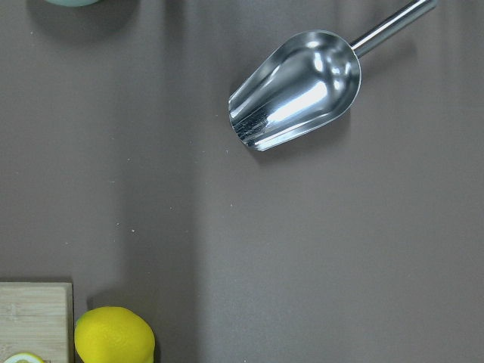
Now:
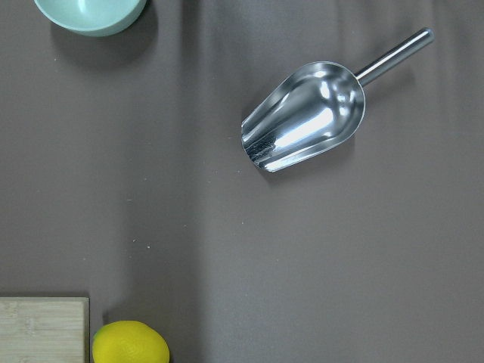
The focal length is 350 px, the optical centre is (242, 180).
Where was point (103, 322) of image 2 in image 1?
[88, 308]
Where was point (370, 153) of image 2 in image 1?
[366, 130]
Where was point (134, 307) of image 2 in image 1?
[119, 292]
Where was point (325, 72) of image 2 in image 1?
[318, 43]
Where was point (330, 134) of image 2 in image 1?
[323, 109]
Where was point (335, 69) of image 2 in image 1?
[329, 39]
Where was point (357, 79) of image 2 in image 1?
[352, 50]
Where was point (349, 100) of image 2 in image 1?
[344, 73]
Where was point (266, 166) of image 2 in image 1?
[255, 145]
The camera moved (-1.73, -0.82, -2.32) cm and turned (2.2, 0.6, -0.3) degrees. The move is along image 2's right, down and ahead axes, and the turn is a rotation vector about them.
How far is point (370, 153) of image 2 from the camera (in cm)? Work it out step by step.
Match in image 1: (366, 130)
Lens distortion: small
With the camera's turn undone = (366, 130) rotated by (-2.2, -0.6, 0.3) degrees = (362, 144)
Shift in y = 144 - 153 = -9 px, too small to triangulate
Depth: about 43.0 cm
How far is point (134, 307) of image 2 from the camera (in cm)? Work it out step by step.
Match in image 1: (119, 292)
Lens distortion: small
With the camera's turn undone = (119, 292) rotated by (-2.2, -0.6, 0.3) degrees = (113, 307)
Shift in x = 113 - 134 = -21 px
Pixels from centre = 113 - 242 = -129 px
Depth = (focal length * move right - pixels from centre * move ahead) / shift = (350 * (-1.73) - (-129) * (-2.32)) / (-21) = (-605.5 - 299.28) / (-21) = -904.78 / (-21) = 43.1 cm
